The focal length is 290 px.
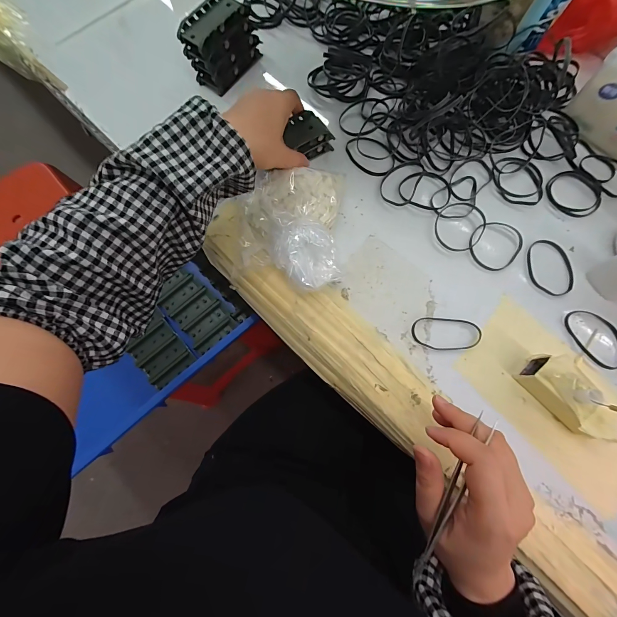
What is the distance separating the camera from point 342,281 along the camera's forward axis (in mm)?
338

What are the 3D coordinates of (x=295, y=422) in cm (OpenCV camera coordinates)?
(-2.1, 18.5, 47.1)

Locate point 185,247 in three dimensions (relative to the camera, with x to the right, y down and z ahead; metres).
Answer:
(-0.124, -0.062, 0.294)

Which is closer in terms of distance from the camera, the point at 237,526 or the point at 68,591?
the point at 68,591

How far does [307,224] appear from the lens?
29.5 centimetres

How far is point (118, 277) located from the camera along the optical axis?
9.90 inches

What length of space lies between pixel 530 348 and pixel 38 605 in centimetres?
51.8

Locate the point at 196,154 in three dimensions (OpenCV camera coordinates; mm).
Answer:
(-96, -131, 247)

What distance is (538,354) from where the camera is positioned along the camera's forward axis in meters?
0.308

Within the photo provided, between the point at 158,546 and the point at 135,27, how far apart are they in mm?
730

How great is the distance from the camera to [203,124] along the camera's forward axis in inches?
9.65

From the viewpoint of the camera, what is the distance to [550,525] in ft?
0.893

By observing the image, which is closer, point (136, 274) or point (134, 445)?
point (136, 274)

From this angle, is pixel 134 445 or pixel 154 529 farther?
pixel 134 445

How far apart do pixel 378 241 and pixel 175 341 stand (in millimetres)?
459

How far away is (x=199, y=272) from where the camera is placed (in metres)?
0.642

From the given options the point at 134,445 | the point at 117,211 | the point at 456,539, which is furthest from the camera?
the point at 134,445

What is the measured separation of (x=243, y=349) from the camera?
0.937 m

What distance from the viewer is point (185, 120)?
242 mm

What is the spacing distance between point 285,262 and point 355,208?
0.425ft

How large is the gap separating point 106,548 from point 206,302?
1.388 ft

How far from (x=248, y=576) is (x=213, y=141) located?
0.484 m

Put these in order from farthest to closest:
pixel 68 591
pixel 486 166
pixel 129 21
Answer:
pixel 129 21, pixel 486 166, pixel 68 591
